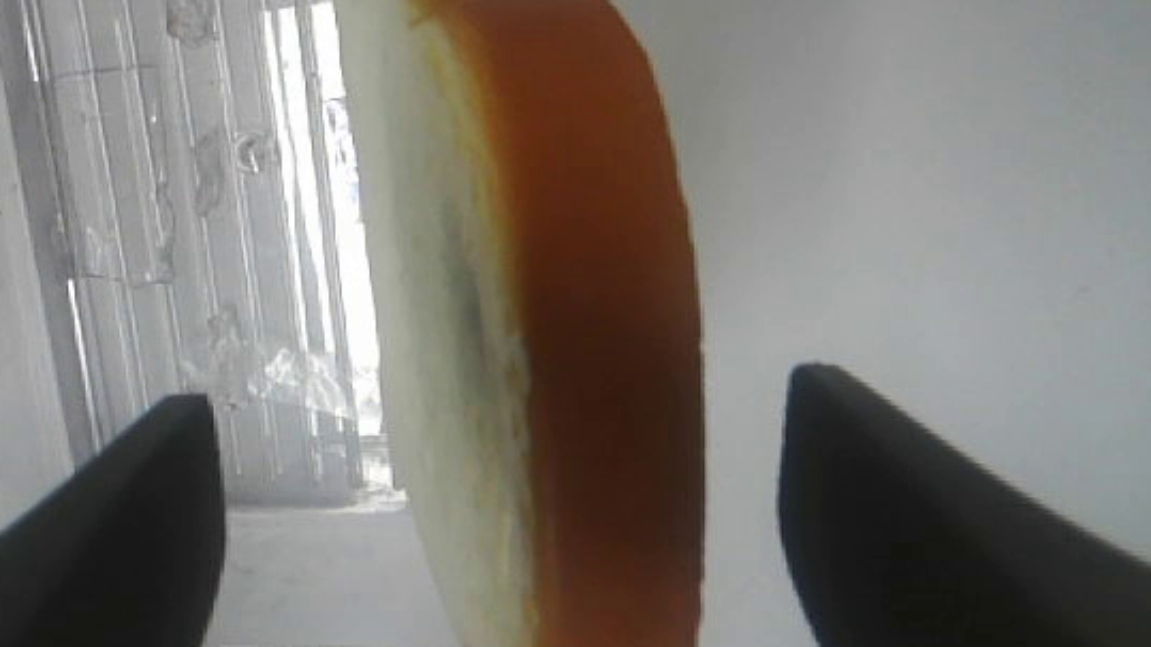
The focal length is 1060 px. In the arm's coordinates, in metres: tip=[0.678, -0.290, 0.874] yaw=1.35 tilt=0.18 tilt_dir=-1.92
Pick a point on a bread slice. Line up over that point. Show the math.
Bread slice: at (524, 344)
Going straight down, the gripper lands at: (483, 452)
Error right in the image ~ 0.005 m
Error up in the image ~ 0.016 m
Image right, in the arm's axes = (cos(yaw), sin(yaw)) = (cos(1.35), sin(1.35)) = (0.219, 0.976)
Image up, in the arm's axes = (-sin(yaw), cos(yaw)) = (-0.976, 0.219)
Move = error right * image right + error up * image up = 0.005 * (0.219, 0.976) + 0.016 * (-0.976, 0.219) = (-0.015, 0.008) m
New position = tip + move = (0.678, -0.290) + (-0.015, 0.008) = (0.663, -0.282) m
Distance to move = sqrt((-0.015)**2 + 0.008**2) = 0.017 m
Lined up before the move (within 0.02 m)? 0.017 < 0.02, so yes
